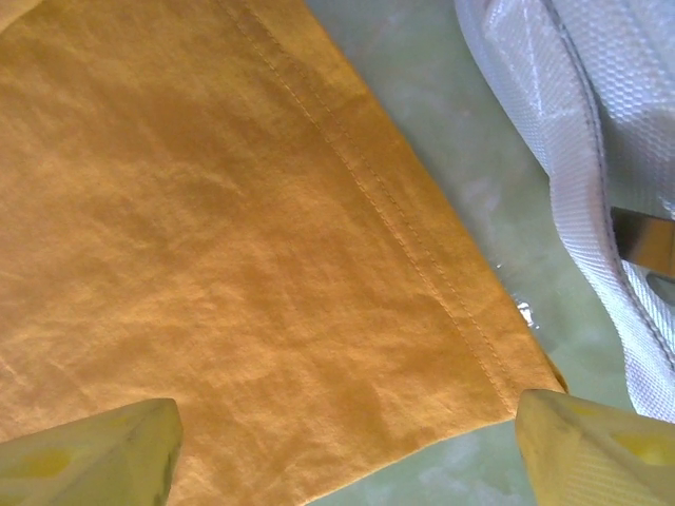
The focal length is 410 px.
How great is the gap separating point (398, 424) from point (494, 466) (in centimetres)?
4.2

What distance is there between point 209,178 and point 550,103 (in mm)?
113

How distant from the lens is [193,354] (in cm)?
16.8

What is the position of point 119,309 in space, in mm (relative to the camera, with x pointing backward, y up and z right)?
(-167, -23, -90)

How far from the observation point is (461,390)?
158 mm

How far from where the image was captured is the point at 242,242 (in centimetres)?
15.6

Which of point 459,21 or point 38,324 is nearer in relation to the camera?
point 459,21

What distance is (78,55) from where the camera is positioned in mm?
148

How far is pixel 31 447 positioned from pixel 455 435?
141 millimetres

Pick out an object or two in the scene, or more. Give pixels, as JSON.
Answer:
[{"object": "white woven cable sleeve", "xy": [591, 157]}]

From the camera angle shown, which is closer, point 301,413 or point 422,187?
point 422,187

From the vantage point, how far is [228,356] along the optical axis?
166 millimetres

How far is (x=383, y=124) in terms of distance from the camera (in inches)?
5.58

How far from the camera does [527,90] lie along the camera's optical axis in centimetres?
11.1

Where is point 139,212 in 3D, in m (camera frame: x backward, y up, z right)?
(-0.158, 0.016, -0.078)

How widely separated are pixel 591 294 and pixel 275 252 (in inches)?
4.56

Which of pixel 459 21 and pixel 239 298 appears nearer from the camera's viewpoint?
pixel 459 21

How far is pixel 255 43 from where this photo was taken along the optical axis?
0.141 meters
